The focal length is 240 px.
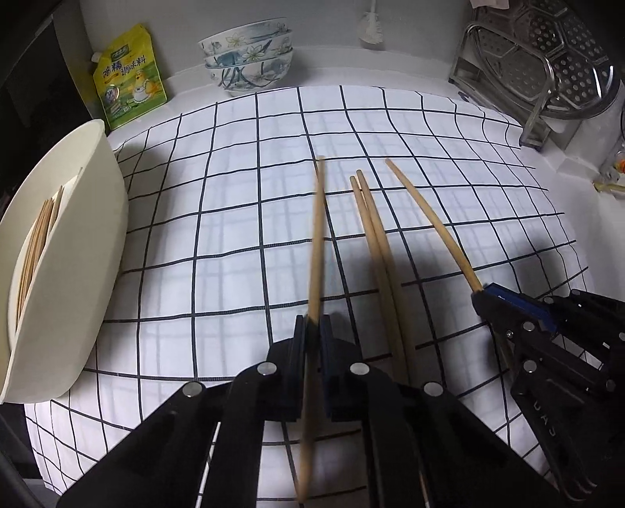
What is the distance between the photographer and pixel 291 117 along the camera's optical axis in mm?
213

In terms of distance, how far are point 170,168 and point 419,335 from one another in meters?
0.25

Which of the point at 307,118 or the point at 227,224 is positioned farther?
the point at 307,118

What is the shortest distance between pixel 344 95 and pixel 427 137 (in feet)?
0.33

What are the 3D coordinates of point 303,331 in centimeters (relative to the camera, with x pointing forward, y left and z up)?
(10.5, 0.4, -3.1)

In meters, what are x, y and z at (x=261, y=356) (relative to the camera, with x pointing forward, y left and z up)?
(0.121, 0.028, -0.051)

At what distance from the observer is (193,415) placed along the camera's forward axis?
0.05 metres

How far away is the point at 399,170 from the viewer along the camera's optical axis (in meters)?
0.18

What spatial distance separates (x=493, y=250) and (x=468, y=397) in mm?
113

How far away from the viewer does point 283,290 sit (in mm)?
138

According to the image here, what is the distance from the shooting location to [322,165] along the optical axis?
0.604 ft

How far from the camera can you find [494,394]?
10.4cm

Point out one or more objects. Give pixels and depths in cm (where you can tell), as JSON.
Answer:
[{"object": "checked cloth", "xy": [234, 218], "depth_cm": 16.2}, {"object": "white brush", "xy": [371, 27]}, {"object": "steel rack", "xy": [538, 93]}, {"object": "cream plastic holder", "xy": [74, 250]}, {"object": "yellow-green seasoning pouch", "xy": [129, 78]}, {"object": "perforated metal steamer plate", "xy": [574, 58]}]

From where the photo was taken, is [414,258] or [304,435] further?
[414,258]

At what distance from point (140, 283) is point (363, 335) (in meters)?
0.15

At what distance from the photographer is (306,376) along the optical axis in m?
0.12

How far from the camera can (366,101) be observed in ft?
0.70

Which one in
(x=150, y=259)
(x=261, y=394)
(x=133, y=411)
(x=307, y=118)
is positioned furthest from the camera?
(x=307, y=118)
